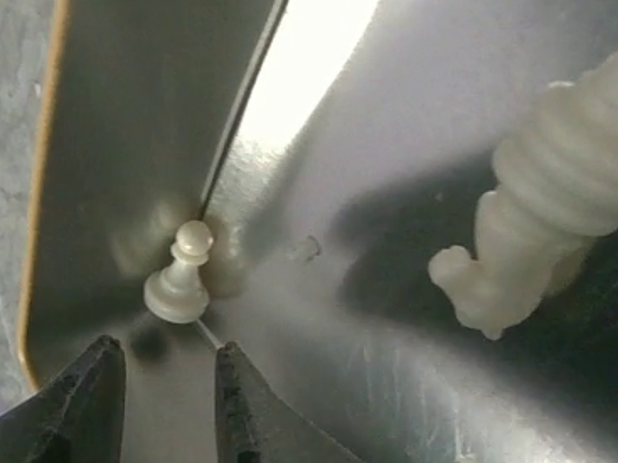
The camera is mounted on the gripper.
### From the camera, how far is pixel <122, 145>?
13.4 cm.

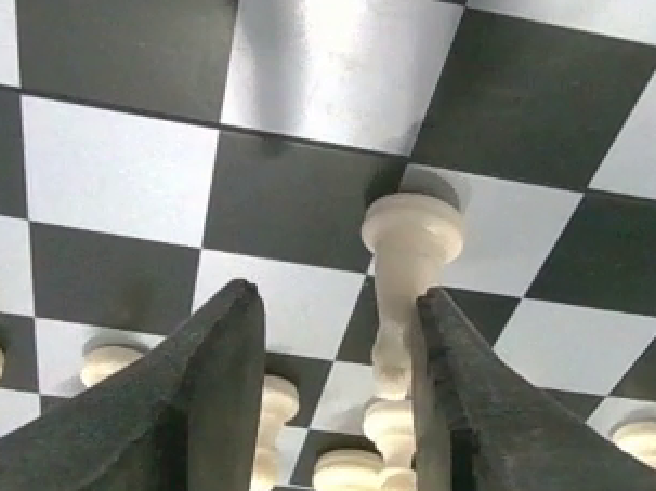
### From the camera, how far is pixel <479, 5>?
13.0 cm.

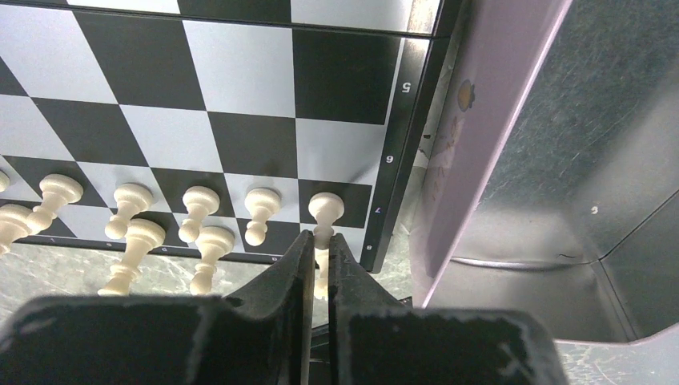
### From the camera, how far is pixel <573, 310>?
18.4 cm.

